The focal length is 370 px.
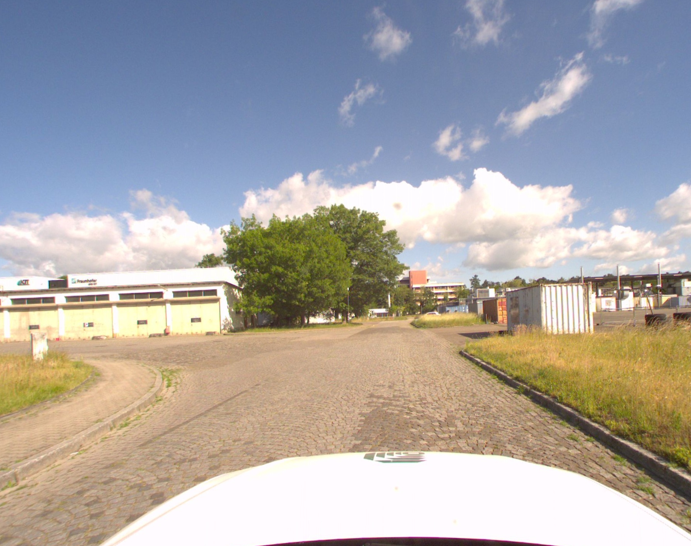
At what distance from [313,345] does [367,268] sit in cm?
3403

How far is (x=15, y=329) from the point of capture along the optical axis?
148 ft

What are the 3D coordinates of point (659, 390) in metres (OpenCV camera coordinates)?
(4.43, 1.61, 4.65)

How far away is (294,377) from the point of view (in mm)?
9641

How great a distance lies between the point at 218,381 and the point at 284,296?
33488mm

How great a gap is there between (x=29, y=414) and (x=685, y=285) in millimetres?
93842

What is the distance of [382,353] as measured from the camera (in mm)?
14031

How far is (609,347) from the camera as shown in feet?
26.7

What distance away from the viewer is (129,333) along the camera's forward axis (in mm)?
43310

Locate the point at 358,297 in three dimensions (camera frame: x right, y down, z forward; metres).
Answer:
(2.09, 3.57, 53.89)

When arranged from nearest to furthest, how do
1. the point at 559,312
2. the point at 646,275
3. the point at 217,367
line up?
the point at 217,367
the point at 559,312
the point at 646,275

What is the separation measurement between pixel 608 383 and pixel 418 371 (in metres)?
4.90

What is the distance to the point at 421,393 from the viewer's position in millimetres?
6836

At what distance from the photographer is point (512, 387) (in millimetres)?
7190

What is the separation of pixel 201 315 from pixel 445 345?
32.2 metres

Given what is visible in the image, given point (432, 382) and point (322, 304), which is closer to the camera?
point (432, 382)

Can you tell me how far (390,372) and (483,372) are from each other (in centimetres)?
245

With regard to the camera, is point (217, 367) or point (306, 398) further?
point (217, 367)

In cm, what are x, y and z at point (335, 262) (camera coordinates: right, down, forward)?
(-91, -103, 4183)

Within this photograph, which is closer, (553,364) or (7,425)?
(7,425)

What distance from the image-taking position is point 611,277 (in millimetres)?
68393

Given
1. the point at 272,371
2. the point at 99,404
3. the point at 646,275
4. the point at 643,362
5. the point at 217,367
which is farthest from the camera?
the point at 646,275

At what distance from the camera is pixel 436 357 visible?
1267cm
